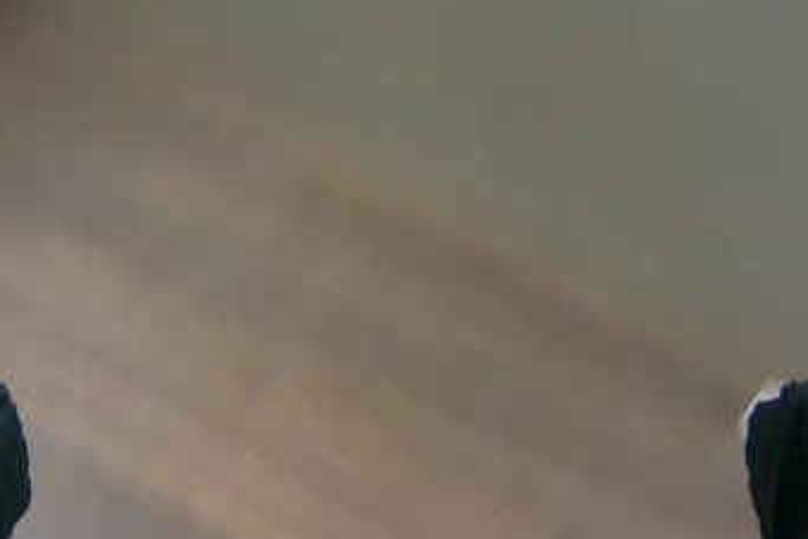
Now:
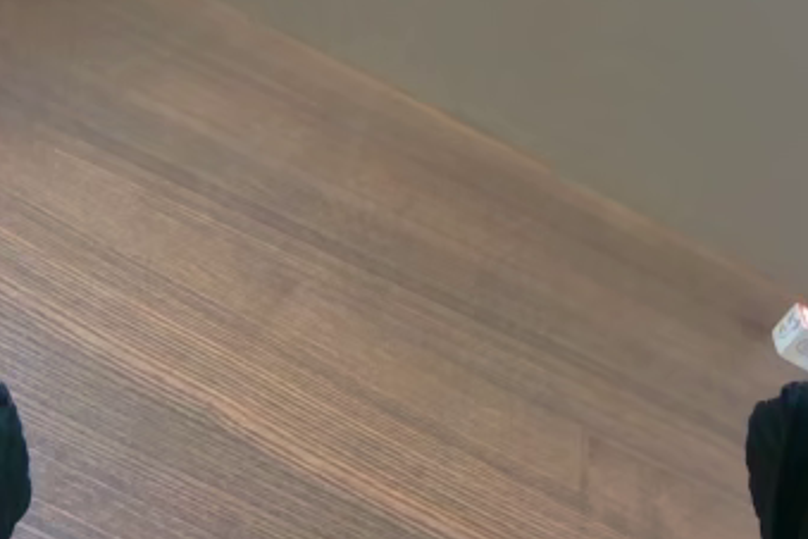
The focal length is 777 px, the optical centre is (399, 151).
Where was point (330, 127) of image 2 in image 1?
[309, 216]
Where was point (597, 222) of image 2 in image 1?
[570, 312]
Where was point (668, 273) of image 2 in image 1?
[640, 363]
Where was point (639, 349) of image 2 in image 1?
[611, 443]
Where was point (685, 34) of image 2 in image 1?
[653, 129]
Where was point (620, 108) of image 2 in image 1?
[593, 199]
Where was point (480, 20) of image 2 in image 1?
[457, 112]
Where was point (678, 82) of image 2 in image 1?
[647, 174]
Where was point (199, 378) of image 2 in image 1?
[171, 476]
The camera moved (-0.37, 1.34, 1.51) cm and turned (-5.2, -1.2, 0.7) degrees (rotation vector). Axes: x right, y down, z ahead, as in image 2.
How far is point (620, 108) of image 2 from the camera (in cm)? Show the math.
Same point in image 1: (593, 199)
Lens distortion: small
With the camera's turn undone = (593, 199) rotated by (5.2, 1.2, -0.7) degrees = (610, 126)
Parallax in y = 126 - 108 = 18 px
Pixels from centre = 126 - 151 = -25 px
Depth = (focal length * move down - pixels from centre * move ahead) / parallax = (777 * 1.34 - (-25) * 1.51) / 18 = (1041.18 - (-37.75)) / 18 = 1078.93 / 18 = 59.9 cm
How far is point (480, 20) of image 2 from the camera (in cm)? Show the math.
Same point in image 1: (457, 112)
Lens distortion: small
With the camera's turn undone = (457, 112) rotated by (5.2, 1.2, -0.7) degrees = (473, 40)
Parallax in y = 40 - 20 = 20 px
Pixels from centre = 40 - 151 = -111 px
Depth = (focal length * move down - pixels from centre * move ahead) / parallax = (777 * 1.34 - (-111) * 1.51) / 20 = (1041.18 - (-167.61)) / 20 = 1208.79 / 20 = 60.4 cm
